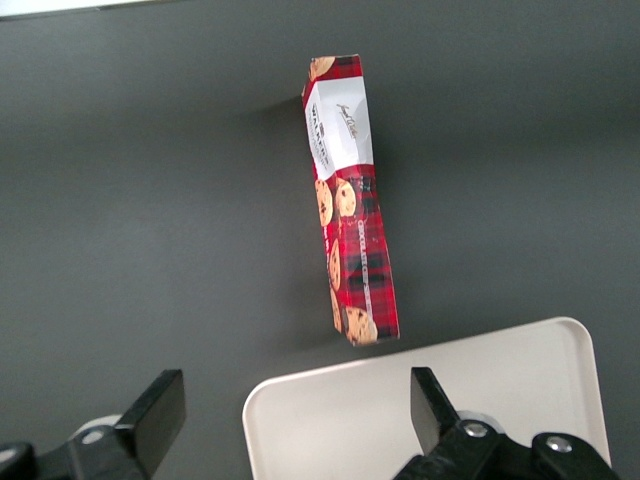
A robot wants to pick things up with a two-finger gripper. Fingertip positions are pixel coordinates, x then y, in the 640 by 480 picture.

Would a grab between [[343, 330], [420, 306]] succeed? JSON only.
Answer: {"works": false, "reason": "off_balance"}

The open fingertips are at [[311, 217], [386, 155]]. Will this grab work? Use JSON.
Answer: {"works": true}

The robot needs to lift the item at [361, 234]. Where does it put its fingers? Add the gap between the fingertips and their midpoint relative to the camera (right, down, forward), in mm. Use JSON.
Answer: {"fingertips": [[314, 202], [387, 196]], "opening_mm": 66, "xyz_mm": [26, -41, 346]}

